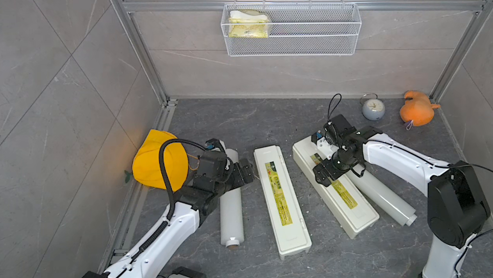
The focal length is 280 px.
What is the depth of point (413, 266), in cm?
81.1
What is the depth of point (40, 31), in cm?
68.1
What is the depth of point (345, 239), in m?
0.859
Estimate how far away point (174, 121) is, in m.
1.172
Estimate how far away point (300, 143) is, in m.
0.971
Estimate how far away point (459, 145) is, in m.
1.128
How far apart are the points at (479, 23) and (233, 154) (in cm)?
95.4
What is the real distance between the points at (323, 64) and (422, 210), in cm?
63.6
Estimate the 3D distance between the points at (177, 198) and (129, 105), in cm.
58.2
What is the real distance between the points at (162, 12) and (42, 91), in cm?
45.4
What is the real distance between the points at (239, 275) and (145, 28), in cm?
87.1
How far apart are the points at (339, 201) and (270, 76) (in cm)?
58.1
